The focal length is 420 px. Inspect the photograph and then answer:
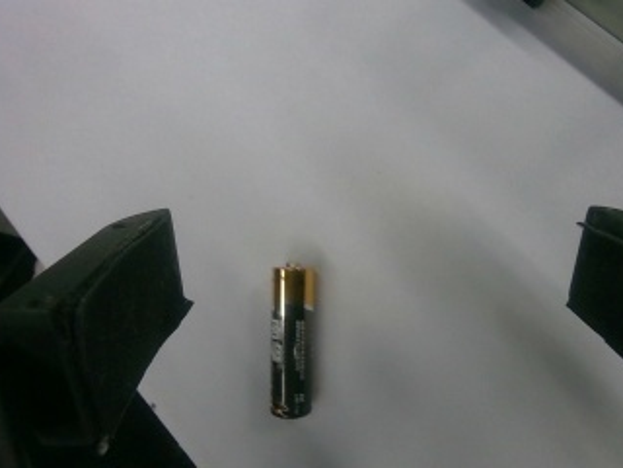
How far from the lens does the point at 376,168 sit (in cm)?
14.5

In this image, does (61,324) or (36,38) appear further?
(36,38)

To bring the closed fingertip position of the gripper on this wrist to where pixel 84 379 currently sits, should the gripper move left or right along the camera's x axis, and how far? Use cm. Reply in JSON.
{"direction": "left", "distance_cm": 5.0}

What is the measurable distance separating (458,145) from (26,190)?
0.181 meters

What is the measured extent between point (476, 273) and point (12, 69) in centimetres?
21.6

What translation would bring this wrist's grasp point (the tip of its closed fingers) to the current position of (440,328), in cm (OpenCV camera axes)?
(2.5, 2.4, 2.4)

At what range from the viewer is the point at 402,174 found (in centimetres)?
14.2

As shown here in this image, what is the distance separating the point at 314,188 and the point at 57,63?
5.18 inches

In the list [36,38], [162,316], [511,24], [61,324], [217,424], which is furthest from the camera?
[36,38]

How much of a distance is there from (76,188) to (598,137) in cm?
19.6

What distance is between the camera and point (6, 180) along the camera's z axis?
19.6cm

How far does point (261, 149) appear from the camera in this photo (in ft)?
0.520

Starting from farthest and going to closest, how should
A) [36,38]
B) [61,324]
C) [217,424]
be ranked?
1. [36,38]
2. [217,424]
3. [61,324]

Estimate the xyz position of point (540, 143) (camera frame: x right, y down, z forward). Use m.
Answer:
(0.073, -0.029, 0.129)

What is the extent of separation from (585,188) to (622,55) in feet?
0.138

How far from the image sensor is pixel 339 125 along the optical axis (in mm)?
149

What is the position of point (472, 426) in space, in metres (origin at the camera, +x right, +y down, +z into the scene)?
(0.051, 0.061, 0.131)

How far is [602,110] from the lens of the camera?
12.4 centimetres

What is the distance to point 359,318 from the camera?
14.4cm

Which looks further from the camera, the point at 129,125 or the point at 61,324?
the point at 129,125

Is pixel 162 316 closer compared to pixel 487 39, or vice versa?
pixel 162 316

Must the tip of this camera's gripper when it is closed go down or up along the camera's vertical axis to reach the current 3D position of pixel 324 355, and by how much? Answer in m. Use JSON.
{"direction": "down", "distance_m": 0.036}

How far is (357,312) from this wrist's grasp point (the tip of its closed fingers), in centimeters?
3.9

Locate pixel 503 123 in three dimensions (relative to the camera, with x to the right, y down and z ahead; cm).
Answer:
(6.2, -3.6, 13.3)

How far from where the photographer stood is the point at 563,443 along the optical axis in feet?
0.401

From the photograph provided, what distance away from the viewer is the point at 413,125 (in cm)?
14.1

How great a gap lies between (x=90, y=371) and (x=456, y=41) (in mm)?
138
